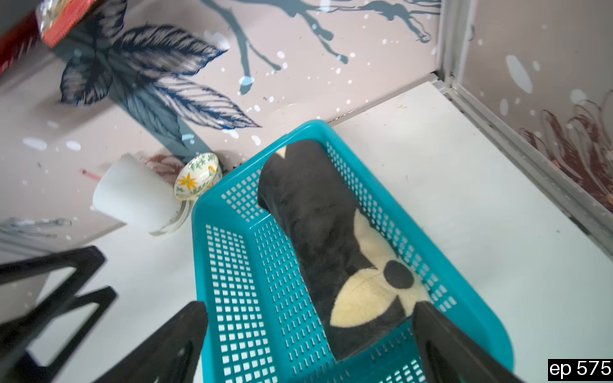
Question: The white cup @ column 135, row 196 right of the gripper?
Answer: No

